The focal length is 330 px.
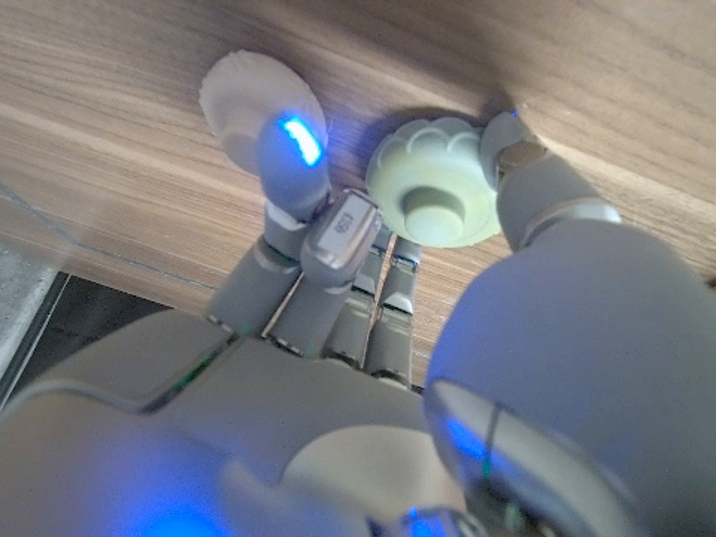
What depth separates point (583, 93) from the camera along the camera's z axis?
0.351ft

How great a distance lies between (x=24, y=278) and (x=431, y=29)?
850mm

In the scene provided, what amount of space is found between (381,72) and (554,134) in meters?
0.066

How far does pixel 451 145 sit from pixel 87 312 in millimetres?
821

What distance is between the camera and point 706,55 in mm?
90

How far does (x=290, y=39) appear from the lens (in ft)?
0.391

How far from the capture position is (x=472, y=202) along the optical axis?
0.410 feet

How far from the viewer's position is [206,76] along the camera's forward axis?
0.430 ft

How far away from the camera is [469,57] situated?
10.8 cm

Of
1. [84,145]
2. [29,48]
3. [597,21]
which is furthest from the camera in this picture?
[84,145]

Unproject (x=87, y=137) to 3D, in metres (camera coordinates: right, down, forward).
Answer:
(-0.169, -0.075, 0.211)

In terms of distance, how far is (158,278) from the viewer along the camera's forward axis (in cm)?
47.0

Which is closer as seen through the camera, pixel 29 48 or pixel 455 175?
pixel 455 175

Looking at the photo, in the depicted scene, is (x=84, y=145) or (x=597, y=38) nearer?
(x=597, y=38)

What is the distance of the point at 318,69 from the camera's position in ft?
0.413

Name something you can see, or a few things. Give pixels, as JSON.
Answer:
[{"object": "pale green ring", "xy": [436, 184]}]

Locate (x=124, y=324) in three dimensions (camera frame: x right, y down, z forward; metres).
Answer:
(-0.477, 0.107, 0.679)

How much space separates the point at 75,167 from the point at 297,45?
230 mm
